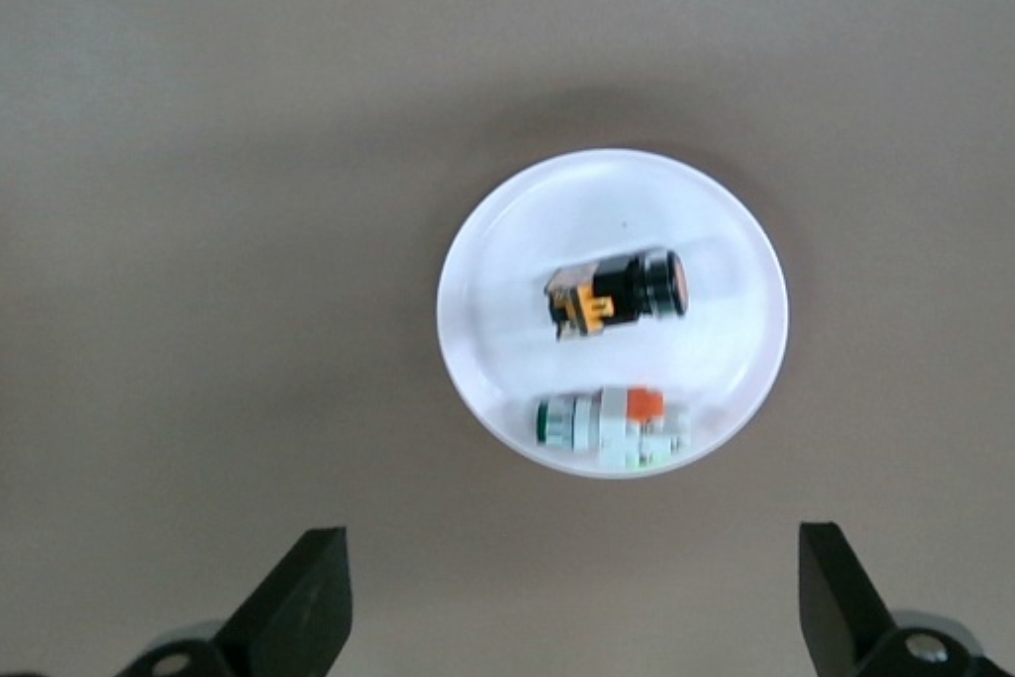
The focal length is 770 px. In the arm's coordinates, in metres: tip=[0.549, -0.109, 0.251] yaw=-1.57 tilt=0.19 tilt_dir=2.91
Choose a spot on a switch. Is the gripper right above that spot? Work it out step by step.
Switch: at (614, 293)
Going straight down, the gripper lands at: (618, 232)
Gap right in the image ≈ -0.001 m
Gap up in the image ≈ -0.022 m
Image right, in the arm's axes = (cos(yaw), sin(yaw)) = (cos(-1.57), sin(-1.57)) = (0.001, -1.000)
Image up, in the arm's axes = (-sin(yaw), cos(yaw)) = (1.000, 0.001)
Move = gap right × image right + gap up × image up = -0.001 × (0.001, -1.000) + (-0.022) × (1.000, 0.001) = (-0.022, 0.001) m
Target = tip + move = (0.549, -0.109) + (-0.022, 0.001) = (0.527, -0.108) m
Distance to move = √((-0.022)² + 0.001²) = 0.022 m
Lined up (within 0.02 m)? 0.022 ≥ 0.02, so no
